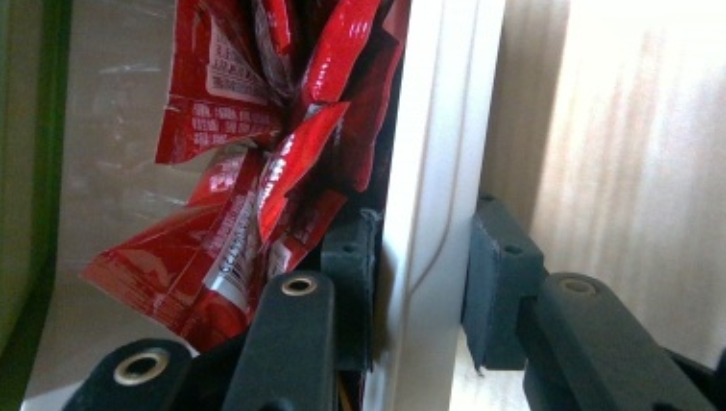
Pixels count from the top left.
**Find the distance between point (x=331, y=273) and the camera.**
7.9cm

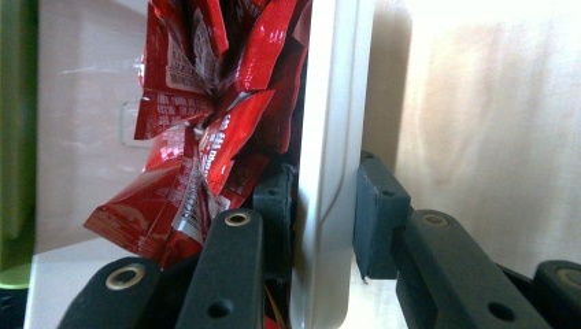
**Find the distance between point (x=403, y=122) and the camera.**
12.0cm

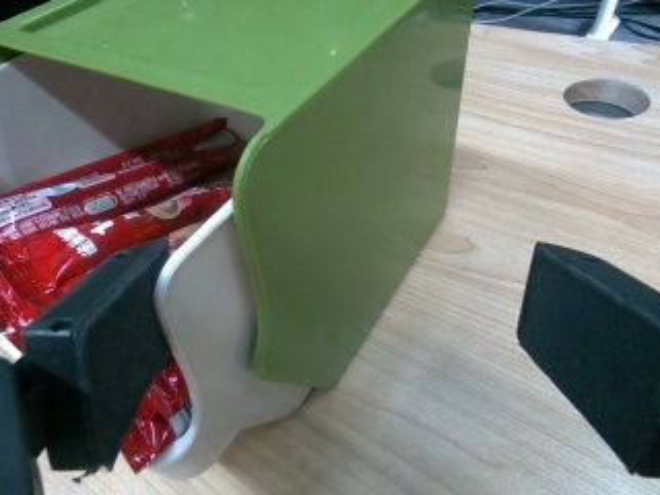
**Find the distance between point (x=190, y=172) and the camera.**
19.2cm

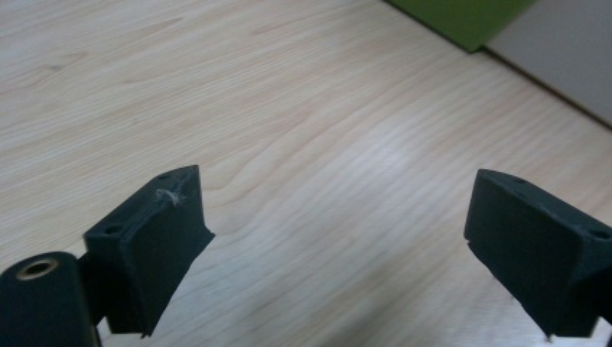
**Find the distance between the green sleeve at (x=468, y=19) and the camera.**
18.6cm

